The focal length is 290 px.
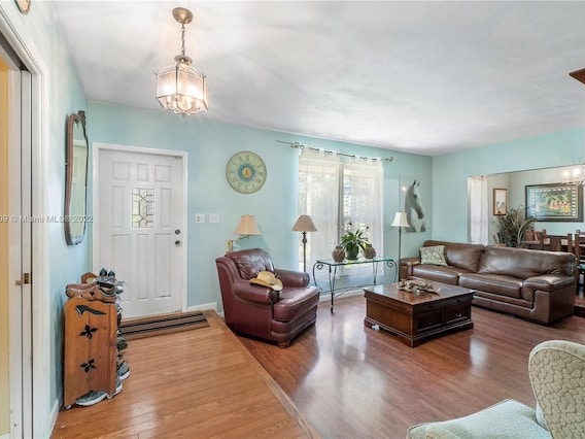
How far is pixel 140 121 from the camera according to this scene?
3284mm

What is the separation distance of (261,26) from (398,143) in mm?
3419

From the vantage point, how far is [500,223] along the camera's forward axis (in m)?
5.17

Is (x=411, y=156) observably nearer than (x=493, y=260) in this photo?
No

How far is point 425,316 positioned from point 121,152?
3.69 metres

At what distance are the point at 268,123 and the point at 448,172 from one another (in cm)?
359

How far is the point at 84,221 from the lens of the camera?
2631 mm

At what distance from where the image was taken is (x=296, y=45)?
2039 mm

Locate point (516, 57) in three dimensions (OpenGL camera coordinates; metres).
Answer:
(1.65, 1.20, -2.18)

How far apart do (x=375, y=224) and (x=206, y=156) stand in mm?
2847

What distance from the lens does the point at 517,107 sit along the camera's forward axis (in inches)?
124

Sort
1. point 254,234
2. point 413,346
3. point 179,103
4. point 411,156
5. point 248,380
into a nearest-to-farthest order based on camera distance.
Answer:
point 179,103 → point 248,380 → point 413,346 → point 254,234 → point 411,156

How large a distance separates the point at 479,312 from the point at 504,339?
0.86 meters

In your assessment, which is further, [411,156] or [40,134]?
[411,156]

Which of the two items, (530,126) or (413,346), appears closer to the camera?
(413,346)

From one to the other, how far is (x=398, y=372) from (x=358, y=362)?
325 millimetres

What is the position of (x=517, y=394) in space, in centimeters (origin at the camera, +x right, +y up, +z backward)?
(159, -124, -209)

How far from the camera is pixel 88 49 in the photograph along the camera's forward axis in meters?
2.12

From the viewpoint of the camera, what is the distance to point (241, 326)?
3.01 meters

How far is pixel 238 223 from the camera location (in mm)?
3835

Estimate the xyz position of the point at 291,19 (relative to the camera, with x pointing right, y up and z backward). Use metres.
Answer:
(0.00, 1.21, -1.76)

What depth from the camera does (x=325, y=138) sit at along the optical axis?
4.44 meters

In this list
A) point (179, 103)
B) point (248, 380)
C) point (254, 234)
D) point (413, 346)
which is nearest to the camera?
point (179, 103)
